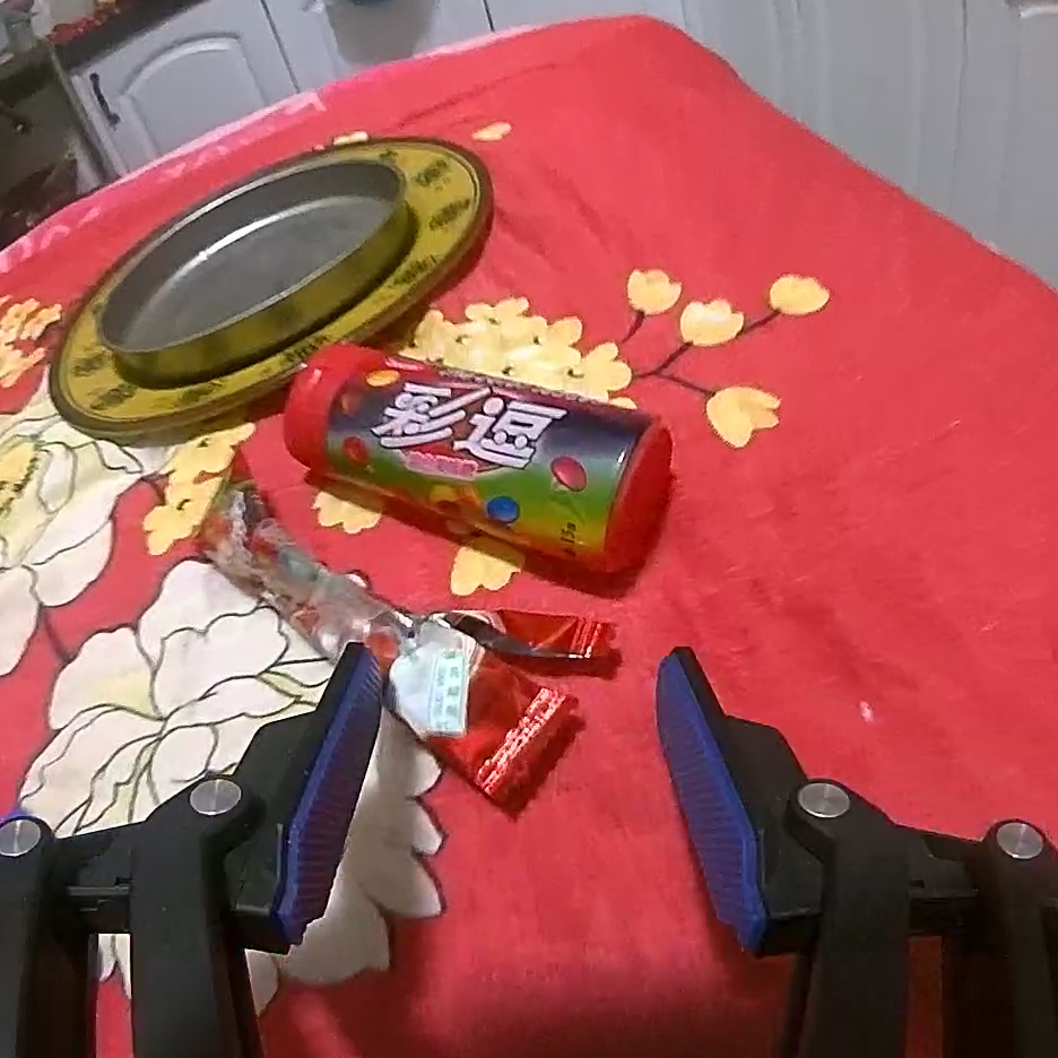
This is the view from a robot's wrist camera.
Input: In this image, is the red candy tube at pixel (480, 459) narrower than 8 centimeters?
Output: Yes.
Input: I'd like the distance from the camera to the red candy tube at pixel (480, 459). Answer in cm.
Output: Somewhere near 14.0 centimeters.
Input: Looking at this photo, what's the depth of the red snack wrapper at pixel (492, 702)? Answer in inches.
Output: Maybe 4.7 inches.
